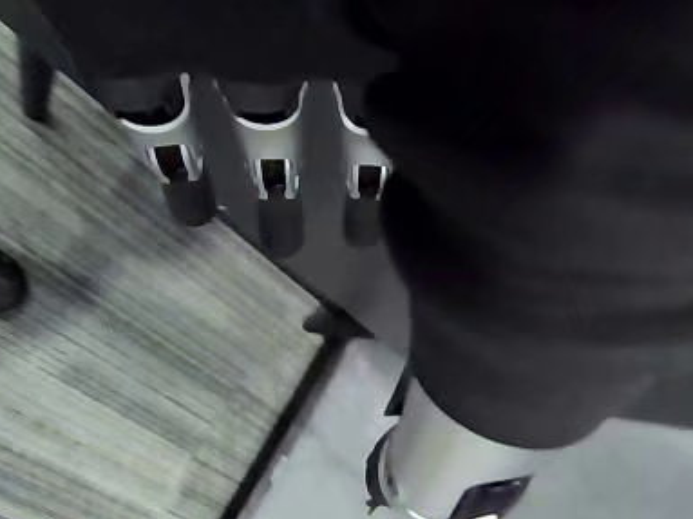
Checking the point at [290, 26] against the point at [28, 476], the farther from the camera turns out to be the point at [28, 476].
The z-distance from the camera to the point at [67, 207] is 585 millimeters.
In this image, the depth of the point at [205, 53] is roughly 80 millimeters.
The Euclidean distance from the point at [31, 404] to the point at [205, 53] measures 607 millimeters.
The vector from the point at [104, 405] to the point at [67, 207] has a length of 224 millimeters.
Straight-line distance, the point at [31, 217] to the point at [28, 476]: 277 millimeters.
From the look of it, the point at [31, 217] is 562 millimeters from the camera.
